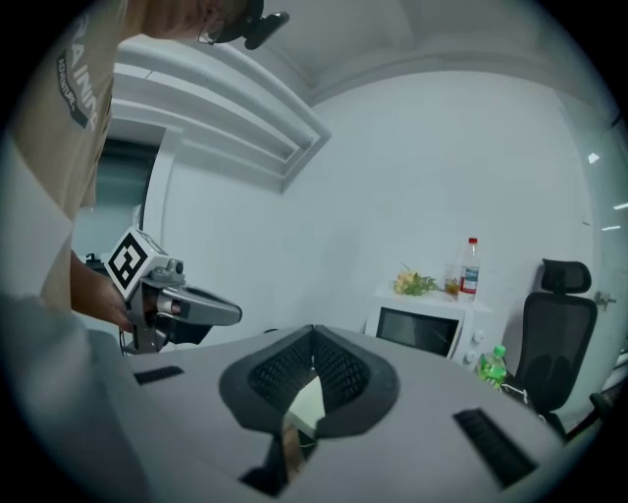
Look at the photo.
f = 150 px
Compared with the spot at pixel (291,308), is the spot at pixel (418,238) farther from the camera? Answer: no
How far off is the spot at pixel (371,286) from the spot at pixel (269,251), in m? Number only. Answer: 0.91
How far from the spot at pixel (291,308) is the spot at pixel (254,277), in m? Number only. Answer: 0.42
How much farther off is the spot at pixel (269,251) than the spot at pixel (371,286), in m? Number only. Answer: 0.46
